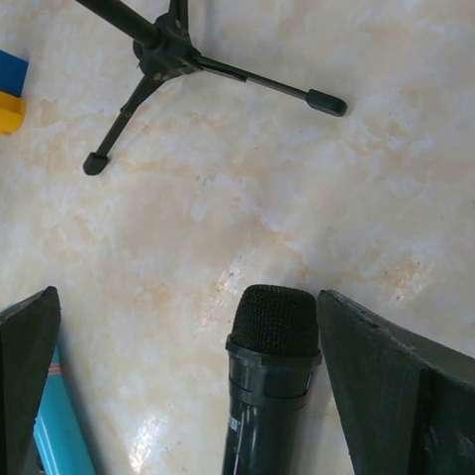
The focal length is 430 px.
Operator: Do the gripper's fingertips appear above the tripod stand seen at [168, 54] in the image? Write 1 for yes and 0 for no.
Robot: 0
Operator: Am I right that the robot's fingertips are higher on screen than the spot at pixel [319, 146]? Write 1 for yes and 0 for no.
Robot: 0
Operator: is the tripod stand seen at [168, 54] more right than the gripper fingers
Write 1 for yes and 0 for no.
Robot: 0
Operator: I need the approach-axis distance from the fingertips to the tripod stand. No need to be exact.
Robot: about 19 centimeters
